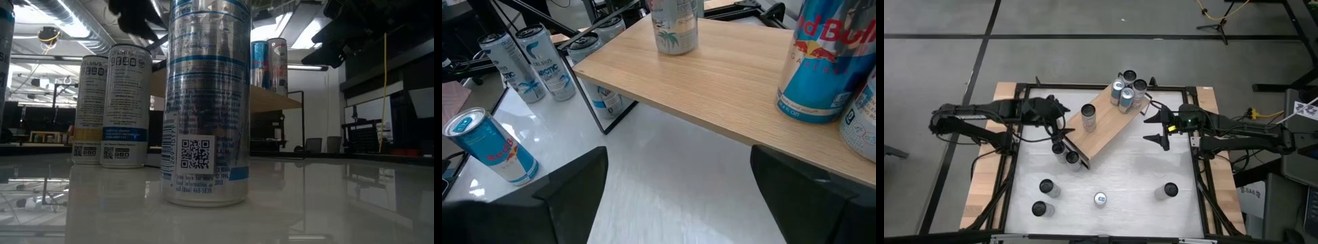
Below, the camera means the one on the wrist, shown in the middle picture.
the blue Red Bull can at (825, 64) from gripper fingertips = 125mm
